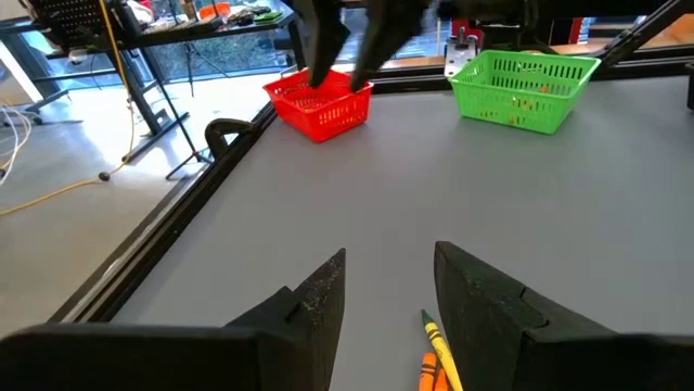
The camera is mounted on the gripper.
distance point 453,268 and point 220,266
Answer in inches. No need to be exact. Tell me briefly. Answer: As the crow flies, point 453,268 to point 220,266 is 12 inches.
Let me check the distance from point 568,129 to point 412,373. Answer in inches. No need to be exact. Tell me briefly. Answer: Between point 568,129 and point 412,373, the distance is 14 inches.
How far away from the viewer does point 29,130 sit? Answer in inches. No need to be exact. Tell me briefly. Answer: The camera sees point 29,130 at a depth of 124 inches.
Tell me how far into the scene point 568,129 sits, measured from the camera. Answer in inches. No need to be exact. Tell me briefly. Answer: The distance from the camera to point 568,129 is 17 inches.
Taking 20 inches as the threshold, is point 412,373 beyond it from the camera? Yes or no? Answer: no
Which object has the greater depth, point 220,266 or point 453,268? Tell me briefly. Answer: From the camera's viewpoint, the farther of point 220,266 and point 453,268 is point 220,266.
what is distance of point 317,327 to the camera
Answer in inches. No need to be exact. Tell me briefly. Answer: The camera sees point 317,327 at a depth of 3 inches.
